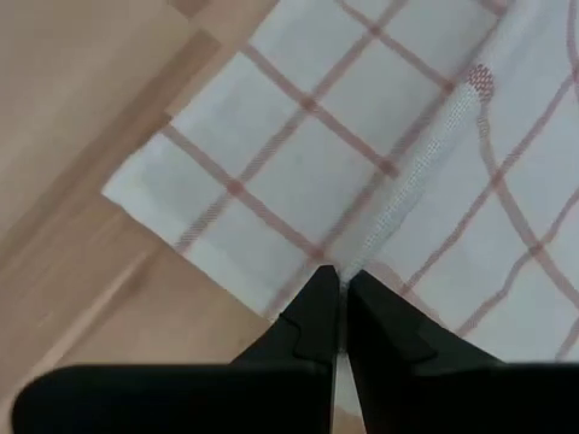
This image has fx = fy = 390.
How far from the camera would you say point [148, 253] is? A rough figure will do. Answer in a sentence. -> I'd say 22 cm.
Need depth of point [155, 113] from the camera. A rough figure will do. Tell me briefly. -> 23 cm from the camera.
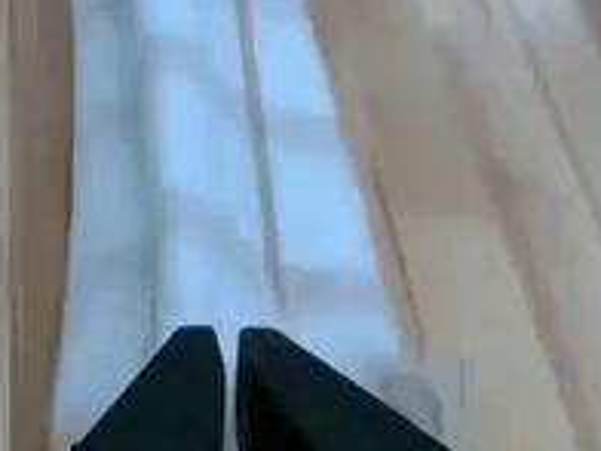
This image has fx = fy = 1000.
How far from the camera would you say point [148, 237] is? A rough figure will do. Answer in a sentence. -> I'd say 28 cm.
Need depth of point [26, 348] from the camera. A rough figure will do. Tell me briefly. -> 28 cm from the camera.
